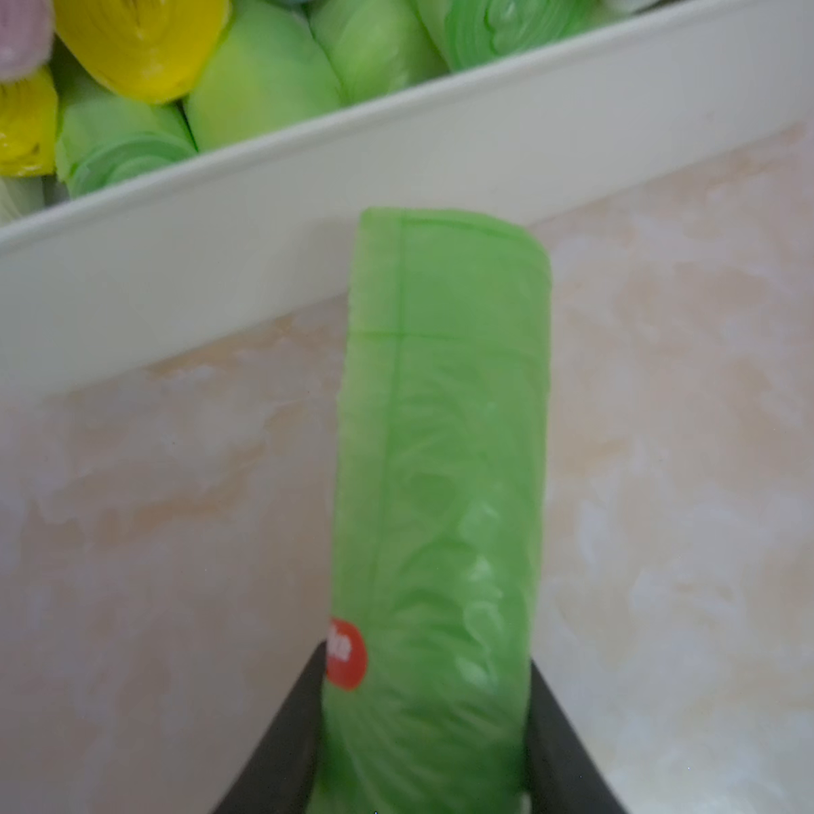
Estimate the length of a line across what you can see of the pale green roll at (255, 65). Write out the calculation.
Real span ≈ 4.0 cm
Edge pixels: (195, 86), (317, 44)
Span in the image = √((317 - 195)² + (86 - 44)²) = 129 px
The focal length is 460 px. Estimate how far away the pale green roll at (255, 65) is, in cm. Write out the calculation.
Depth = focal length · real span / span in the image = 460 · 4.0 / 129 = 14.3 cm
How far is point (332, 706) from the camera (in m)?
0.072
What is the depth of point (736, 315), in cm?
16.3
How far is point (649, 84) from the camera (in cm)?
11.8
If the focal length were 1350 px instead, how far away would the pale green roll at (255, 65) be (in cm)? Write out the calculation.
Depth = focal length · real span / span in the image = 1350 · 4.0 / 129 = 41.9 cm
